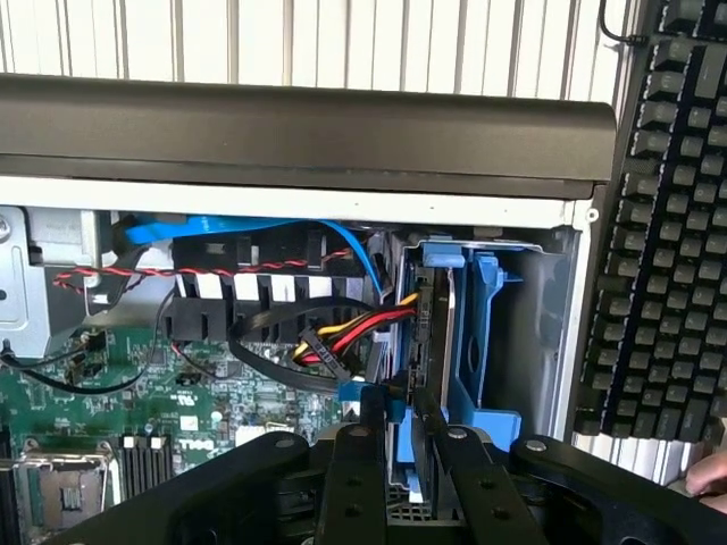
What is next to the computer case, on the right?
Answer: A black keyboard
How far is the disk located at <437, 340> from where the picture was taken? Answer in a sentence.
Answer: The disk located at <437, 340> is at a depth of 7.7 inches.
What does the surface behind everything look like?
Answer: It is pale and ridged, with parallel lines running along it.
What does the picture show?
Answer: A black gripper reaches into an open computer case with a green circuit board, cables and blue plastic drive holders, with a black keyboard beside it.
Distance of pixel <95, 126> from the lens? Tell me briefly.
Answer: The distance between the lens and pixel <95, 126> is 6.4 inches.
